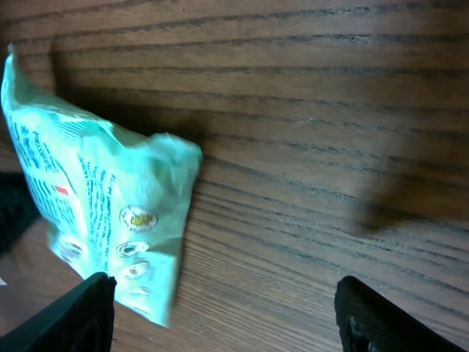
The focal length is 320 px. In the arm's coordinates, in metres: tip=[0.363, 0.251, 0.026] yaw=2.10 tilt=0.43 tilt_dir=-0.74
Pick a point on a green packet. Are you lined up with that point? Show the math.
Green packet: pixel (111, 176)
Spot straight below the gripper: (268, 225)
Gap right in the image ≈ -0.049 m
Gap up in the image ≈ 0.023 m
Image right, in the arm's axes = (cos(yaw), sin(yaw)) = (cos(2.10), sin(2.10)) = (-0.505, 0.863)
Image up, in the arm's axes = (-sin(yaw), cos(yaw)) = (-0.863, -0.505)
Move = gap right × image right + gap up × image up = -0.049 × (-0.505, 0.863) + 0.023 × (-0.863, -0.505) = (0.005, -0.054) m
Target = tip + move = (0.363, 0.251) + (0.005, -0.054) = (0.368, 0.197) m
Distance to move = √(0.005² + (-0.054)²) = 0.054 m
Lined up (within 0.02 m)? 0.054 ≥ 0.02, so no
